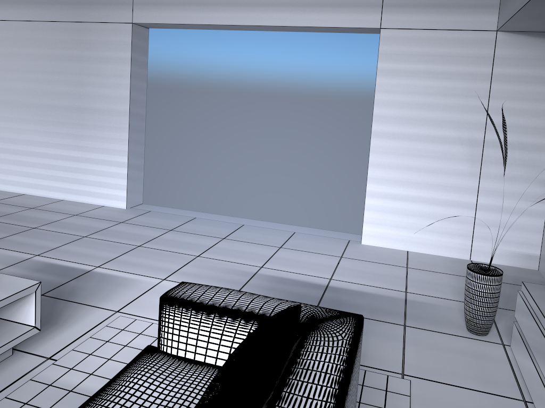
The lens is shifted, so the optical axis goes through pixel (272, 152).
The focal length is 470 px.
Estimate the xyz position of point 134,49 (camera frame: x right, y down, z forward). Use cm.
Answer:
(-164, -122, 556)

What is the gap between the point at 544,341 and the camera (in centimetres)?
225

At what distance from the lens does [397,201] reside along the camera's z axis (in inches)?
188

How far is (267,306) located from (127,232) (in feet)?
10.2

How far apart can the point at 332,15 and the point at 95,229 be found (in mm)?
3279

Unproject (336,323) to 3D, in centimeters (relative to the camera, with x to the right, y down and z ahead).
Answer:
(26, 71, 193)

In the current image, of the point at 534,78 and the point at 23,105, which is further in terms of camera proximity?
the point at 23,105

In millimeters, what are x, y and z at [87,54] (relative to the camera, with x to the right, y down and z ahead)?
(-2247, -1183, 5682)

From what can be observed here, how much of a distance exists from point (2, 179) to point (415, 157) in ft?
17.2

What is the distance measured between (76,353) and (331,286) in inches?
76.1

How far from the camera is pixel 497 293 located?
117 inches

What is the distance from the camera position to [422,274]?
13.5 ft

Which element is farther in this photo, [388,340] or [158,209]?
[158,209]

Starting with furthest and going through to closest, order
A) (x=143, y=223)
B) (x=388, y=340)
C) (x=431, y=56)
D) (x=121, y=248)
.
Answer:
(x=143, y=223), (x=431, y=56), (x=121, y=248), (x=388, y=340)

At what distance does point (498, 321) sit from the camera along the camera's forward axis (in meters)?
3.31

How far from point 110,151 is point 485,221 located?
13.9 ft

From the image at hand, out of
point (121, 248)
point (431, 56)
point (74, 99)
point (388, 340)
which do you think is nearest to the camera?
point (388, 340)

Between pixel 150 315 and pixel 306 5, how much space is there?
11.0 ft

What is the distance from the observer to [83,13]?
5.64 m

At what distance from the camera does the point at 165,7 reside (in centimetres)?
533

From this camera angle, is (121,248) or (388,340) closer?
(388,340)

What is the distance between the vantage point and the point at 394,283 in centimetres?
388

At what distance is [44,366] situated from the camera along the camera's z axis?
2.42 metres
